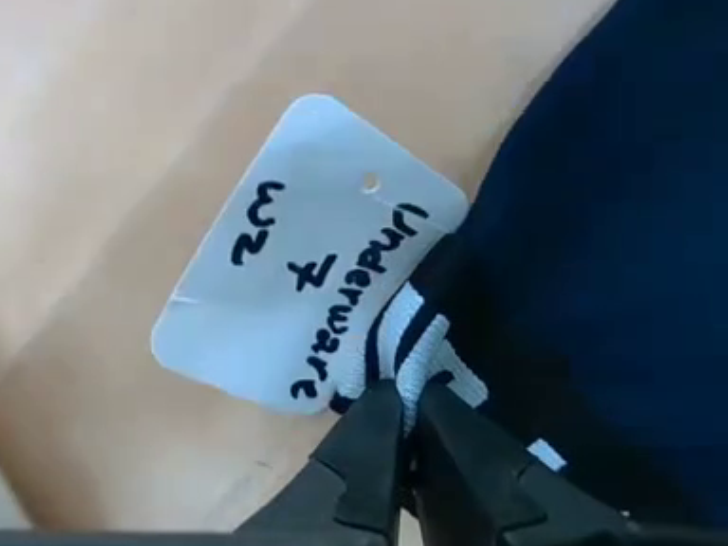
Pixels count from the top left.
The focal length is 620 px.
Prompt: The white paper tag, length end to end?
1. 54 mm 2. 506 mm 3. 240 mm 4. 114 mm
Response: 1. 54 mm

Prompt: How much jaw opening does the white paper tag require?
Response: 34 mm

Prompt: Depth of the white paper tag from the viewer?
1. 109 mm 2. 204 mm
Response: 1. 109 mm

